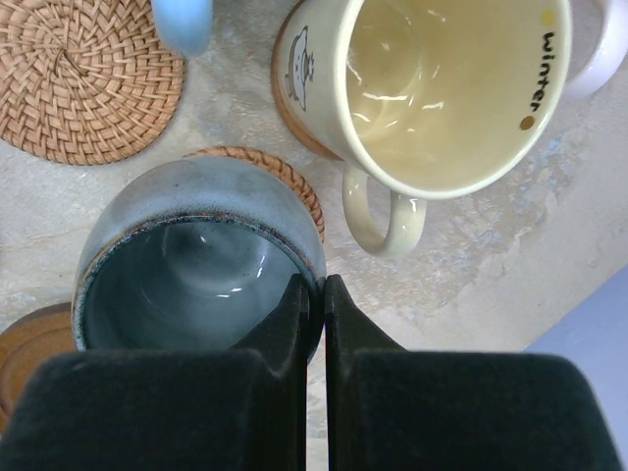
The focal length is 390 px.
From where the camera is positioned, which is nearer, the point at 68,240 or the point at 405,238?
the point at 405,238

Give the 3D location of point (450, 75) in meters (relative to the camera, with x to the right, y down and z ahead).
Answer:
(0.059, -0.075, 0.173)

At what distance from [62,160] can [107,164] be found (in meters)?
0.019

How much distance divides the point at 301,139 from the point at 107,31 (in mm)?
100

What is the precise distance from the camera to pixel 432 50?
0.592ft

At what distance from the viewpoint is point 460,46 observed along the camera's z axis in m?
0.159

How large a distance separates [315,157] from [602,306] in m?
0.307

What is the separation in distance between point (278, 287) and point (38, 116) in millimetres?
134

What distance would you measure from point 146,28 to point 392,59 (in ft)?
0.393

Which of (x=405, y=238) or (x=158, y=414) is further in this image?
(x=405, y=238)

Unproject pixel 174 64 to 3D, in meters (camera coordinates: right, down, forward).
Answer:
(-0.069, -0.083, 0.179)

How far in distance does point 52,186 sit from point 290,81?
13.1 centimetres

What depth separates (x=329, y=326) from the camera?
9.6 cm

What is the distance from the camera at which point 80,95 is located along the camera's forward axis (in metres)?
0.174

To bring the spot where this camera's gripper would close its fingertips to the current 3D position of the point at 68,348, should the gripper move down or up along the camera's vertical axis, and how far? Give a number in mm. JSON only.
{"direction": "down", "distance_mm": 45}

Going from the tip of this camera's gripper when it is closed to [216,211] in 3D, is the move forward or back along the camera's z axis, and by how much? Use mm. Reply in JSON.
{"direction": "back", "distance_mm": 32}

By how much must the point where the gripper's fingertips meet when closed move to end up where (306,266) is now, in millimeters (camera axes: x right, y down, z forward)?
(-3, -7, -22)

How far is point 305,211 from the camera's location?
157mm

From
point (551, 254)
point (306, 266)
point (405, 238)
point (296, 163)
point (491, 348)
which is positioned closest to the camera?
point (306, 266)

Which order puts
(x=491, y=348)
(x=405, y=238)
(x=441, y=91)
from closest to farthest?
(x=405, y=238) < (x=441, y=91) < (x=491, y=348)

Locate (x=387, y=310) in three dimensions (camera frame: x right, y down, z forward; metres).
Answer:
(0.048, 0.051, 0.280)

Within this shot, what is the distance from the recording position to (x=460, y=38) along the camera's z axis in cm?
15.6

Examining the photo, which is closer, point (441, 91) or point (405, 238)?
point (405, 238)

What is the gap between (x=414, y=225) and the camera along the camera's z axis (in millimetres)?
146

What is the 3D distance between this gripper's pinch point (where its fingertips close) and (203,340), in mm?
66

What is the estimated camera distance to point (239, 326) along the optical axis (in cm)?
18.6

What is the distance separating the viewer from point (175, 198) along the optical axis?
0.119 metres
